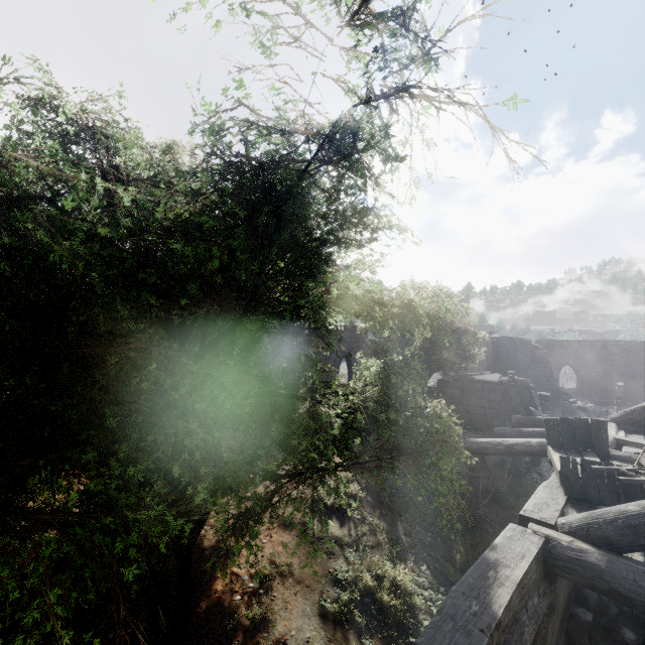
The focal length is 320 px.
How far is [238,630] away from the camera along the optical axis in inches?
201

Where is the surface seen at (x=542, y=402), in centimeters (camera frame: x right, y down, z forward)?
(1181, 430, 1730)

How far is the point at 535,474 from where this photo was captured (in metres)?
13.0

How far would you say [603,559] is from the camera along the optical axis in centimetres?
341

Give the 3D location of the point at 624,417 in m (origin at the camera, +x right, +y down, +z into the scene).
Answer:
(9.46, 2.99, 10.11)

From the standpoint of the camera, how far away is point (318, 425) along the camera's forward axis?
3.69m

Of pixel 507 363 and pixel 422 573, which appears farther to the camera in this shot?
pixel 507 363

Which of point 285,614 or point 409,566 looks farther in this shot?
point 409,566

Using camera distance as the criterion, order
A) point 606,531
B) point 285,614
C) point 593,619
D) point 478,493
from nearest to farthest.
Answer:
point 606,531, point 285,614, point 593,619, point 478,493

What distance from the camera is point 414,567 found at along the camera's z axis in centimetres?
702

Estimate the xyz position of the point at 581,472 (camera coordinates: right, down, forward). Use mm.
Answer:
(3989, 2309, 4977)

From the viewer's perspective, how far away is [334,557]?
6777mm

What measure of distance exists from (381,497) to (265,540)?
366 centimetres

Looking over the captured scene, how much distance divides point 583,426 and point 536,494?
2.71 meters

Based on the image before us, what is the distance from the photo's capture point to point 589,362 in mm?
36531

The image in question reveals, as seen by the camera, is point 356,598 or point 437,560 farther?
point 437,560

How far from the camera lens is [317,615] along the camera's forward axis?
18.4 feet

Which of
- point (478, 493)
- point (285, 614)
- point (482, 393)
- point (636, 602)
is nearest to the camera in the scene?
point (636, 602)

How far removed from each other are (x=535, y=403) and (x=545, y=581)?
541 inches

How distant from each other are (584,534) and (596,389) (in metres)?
42.9

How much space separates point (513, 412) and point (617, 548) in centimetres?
1387

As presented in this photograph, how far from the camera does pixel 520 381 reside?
15539mm

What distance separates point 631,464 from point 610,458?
332mm
